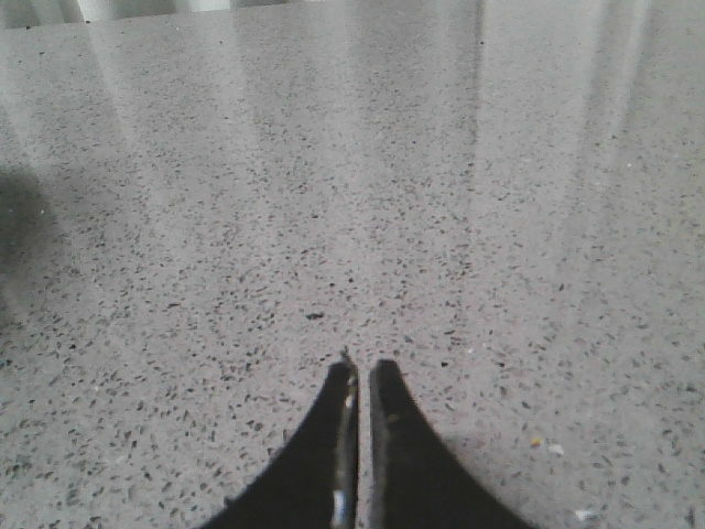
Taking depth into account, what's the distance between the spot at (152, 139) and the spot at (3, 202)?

~8.7 cm

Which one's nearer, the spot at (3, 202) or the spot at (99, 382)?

the spot at (99, 382)

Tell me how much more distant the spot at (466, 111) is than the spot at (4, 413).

~16.0 cm

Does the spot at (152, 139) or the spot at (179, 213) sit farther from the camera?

the spot at (152, 139)

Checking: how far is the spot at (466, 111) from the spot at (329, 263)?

~16.2 cm

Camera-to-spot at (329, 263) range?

~21.7 cm

